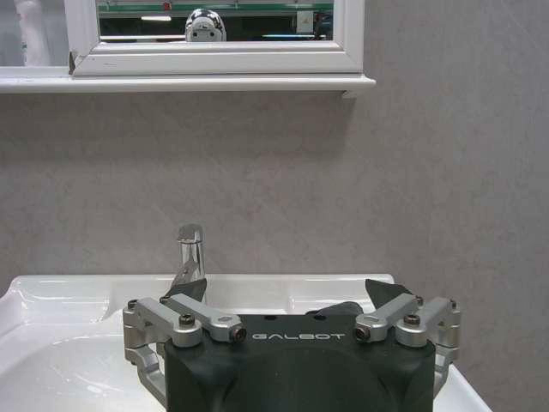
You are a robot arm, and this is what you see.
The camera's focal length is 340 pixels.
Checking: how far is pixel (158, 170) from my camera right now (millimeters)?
689 millimeters
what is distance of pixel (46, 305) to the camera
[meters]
0.685 meters
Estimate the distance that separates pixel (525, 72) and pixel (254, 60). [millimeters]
538 millimeters
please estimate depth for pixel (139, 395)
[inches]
23.9 inches
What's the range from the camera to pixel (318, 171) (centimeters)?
68.7 centimeters
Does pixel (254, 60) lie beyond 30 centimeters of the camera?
yes
